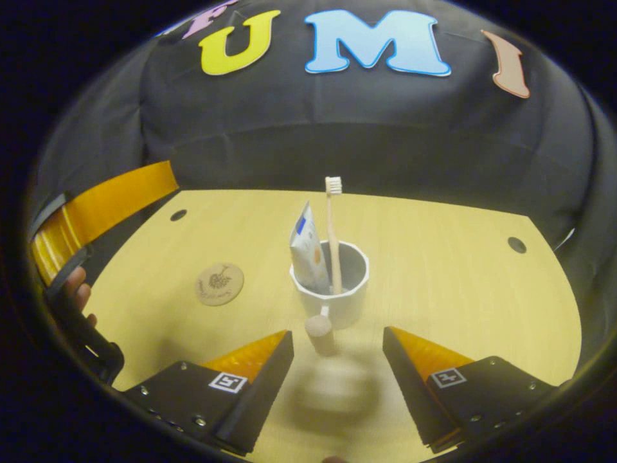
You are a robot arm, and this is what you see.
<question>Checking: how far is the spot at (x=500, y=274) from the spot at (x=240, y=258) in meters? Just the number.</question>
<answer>0.486</answer>
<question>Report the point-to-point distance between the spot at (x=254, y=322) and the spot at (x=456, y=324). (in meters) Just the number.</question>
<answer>0.284</answer>
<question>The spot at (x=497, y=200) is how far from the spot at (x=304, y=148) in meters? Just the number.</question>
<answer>0.587</answer>
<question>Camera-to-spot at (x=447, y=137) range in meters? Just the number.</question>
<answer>0.366</answer>
